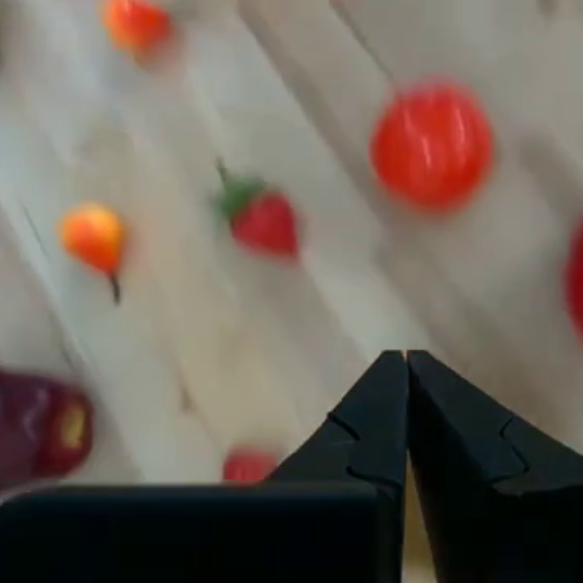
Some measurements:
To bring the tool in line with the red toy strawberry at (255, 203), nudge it left.
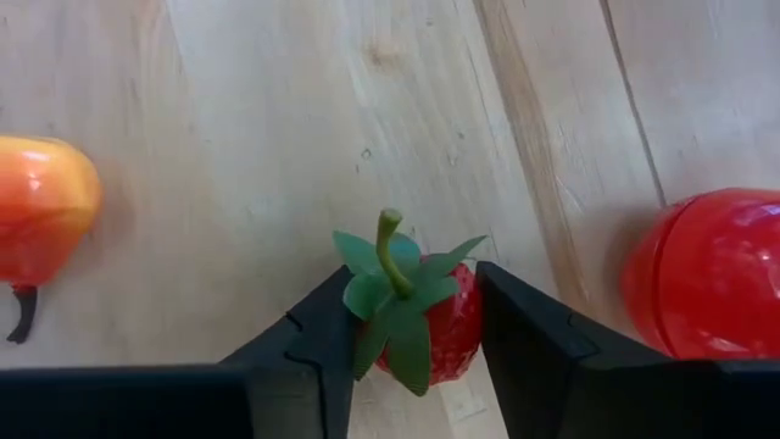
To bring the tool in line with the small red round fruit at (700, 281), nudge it right.
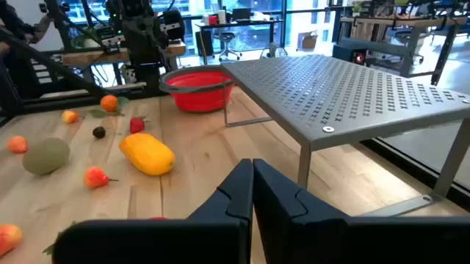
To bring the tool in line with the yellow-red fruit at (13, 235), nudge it left.
